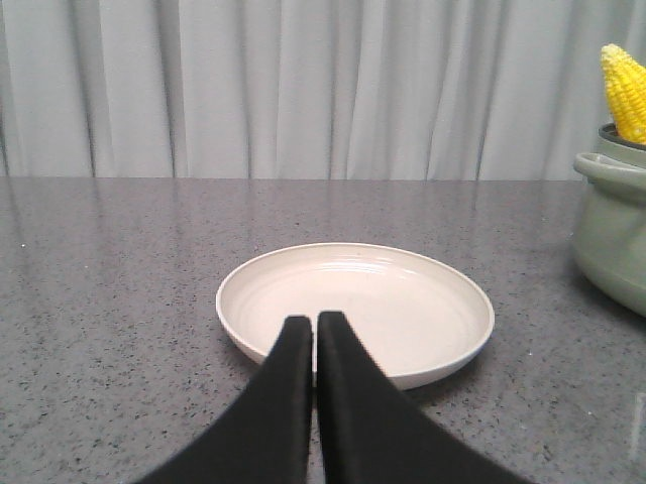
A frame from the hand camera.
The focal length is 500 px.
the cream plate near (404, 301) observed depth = 401 mm
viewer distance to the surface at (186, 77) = 741 mm
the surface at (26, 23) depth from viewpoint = 711 mm
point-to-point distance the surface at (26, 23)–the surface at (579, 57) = 817 mm
